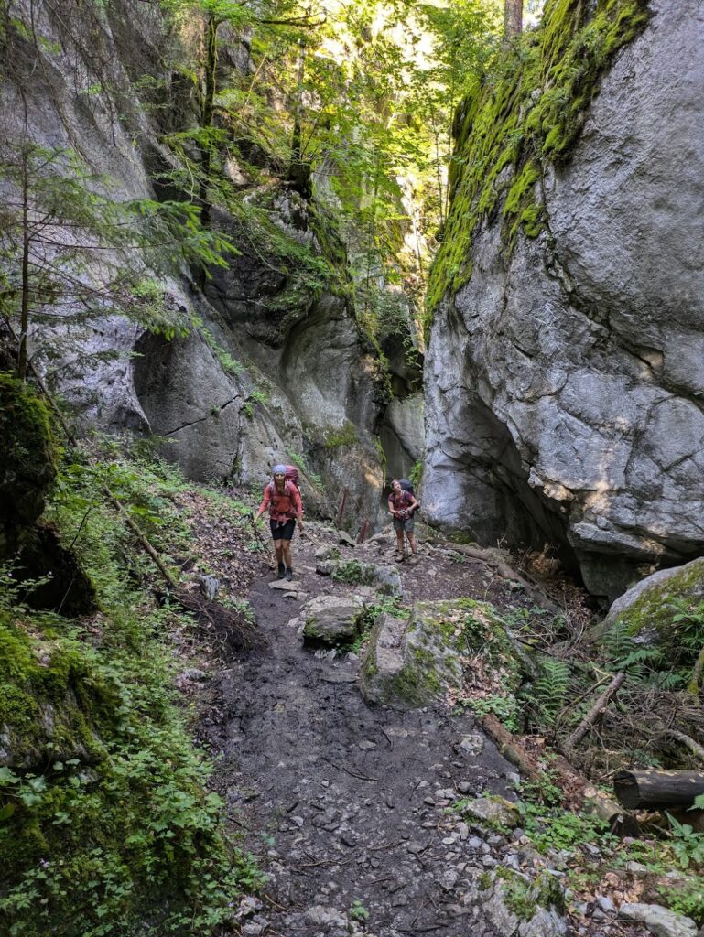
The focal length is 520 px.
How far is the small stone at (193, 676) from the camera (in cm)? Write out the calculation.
Edge pixels: (182, 672), (207, 677)
Actual size ≈ 26.9 cm
Apparent size = sqrt((207 - 182)^2 + (677 - 672)^2) = 25 px
Distance = focal length * actual size / apparent size = 520 * 26.9 / 25 = 559.5 cm
